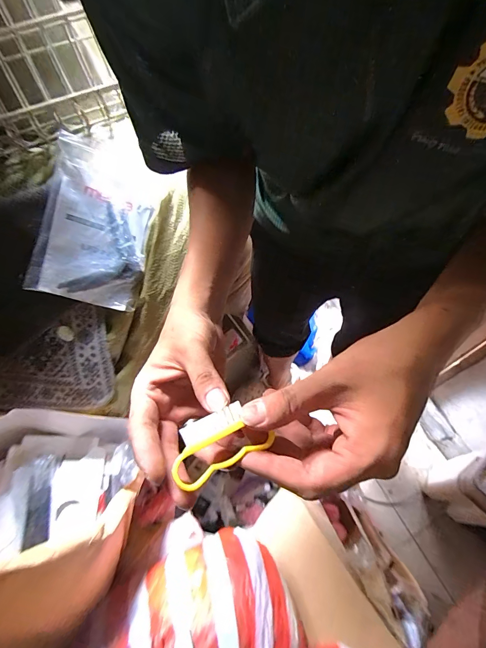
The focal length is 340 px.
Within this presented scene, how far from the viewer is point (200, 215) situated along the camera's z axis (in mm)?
374

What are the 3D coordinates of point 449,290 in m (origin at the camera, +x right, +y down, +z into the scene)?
(0.155, -0.025, 0.253)

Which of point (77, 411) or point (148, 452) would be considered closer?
point (148, 452)

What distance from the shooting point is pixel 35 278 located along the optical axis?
54.5 centimetres

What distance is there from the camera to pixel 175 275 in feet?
2.017

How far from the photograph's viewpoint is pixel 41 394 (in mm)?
643

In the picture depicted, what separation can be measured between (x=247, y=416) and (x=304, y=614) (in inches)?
25.56

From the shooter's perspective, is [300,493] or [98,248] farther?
[98,248]

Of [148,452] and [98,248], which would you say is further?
[98,248]

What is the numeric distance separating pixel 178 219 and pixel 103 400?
0.361 meters

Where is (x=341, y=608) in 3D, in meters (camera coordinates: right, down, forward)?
(0.180, 0.520, 0.619)

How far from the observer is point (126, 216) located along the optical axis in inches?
22.50

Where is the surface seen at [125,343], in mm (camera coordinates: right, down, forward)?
(-218, 36, 629)

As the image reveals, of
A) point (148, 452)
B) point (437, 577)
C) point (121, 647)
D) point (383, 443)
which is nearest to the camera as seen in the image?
point (383, 443)

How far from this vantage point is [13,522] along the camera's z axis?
1.878 ft

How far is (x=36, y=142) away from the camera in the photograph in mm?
608

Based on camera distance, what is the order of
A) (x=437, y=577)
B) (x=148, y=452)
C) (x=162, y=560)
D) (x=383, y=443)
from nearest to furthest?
1. (x=383, y=443)
2. (x=148, y=452)
3. (x=162, y=560)
4. (x=437, y=577)

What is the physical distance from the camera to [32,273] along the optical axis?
54.3 cm

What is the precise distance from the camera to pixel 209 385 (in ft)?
0.786

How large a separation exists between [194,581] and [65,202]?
669mm

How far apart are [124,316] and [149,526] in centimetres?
51.5

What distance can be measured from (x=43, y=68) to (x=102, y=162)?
0.157m

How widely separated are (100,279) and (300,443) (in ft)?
1.495
